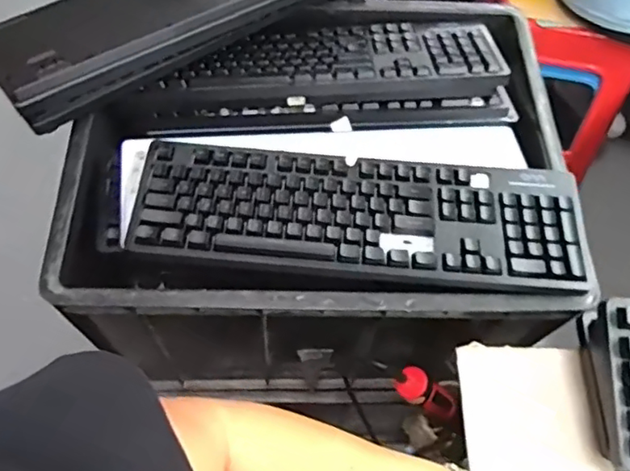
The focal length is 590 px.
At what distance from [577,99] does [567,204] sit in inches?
32.52

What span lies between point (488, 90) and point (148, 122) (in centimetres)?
39.8

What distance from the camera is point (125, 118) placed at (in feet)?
2.19

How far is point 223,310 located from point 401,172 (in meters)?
0.23

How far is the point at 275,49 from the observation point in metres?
0.72

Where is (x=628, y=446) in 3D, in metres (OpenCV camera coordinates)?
(0.245, 0.165, 0.461)

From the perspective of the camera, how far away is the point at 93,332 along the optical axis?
2.031 feet

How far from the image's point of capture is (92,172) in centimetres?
64.0

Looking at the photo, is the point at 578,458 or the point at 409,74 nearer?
the point at 578,458

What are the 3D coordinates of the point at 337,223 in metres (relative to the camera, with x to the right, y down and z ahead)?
(0.022, -0.011, 0.573)

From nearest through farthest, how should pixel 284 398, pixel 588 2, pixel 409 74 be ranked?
pixel 409 74, pixel 284 398, pixel 588 2

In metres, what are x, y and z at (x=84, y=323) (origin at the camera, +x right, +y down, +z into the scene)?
(-0.236, 0.091, 0.606)

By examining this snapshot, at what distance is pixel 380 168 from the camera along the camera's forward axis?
24.10 inches

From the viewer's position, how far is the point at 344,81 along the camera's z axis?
67.4 centimetres

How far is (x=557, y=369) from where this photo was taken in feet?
1.90

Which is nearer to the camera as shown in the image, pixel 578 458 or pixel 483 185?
pixel 578 458

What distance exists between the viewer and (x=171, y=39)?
0.60 meters

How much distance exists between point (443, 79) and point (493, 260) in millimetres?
229

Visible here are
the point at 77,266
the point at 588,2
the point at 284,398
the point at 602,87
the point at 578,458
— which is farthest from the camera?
the point at 602,87

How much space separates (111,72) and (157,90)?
86 mm

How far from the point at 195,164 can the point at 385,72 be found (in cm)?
24.4

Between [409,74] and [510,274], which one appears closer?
[510,274]

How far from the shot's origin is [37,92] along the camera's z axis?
554mm
